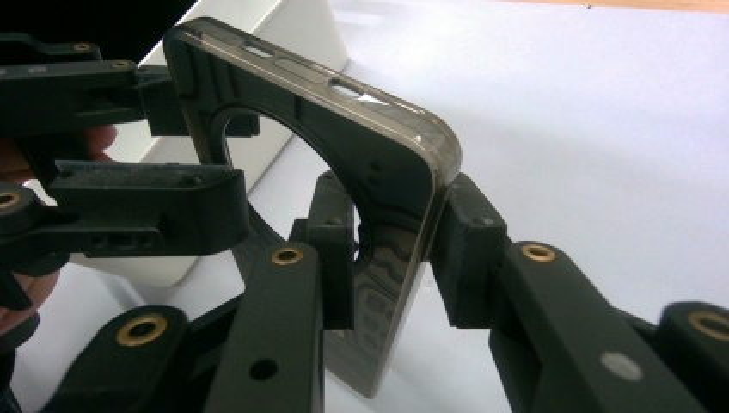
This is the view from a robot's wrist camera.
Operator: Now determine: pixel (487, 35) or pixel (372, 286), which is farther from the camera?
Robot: pixel (487, 35)
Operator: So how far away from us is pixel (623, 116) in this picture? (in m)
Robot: 0.227 metres
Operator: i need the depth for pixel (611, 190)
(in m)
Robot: 0.209 metres
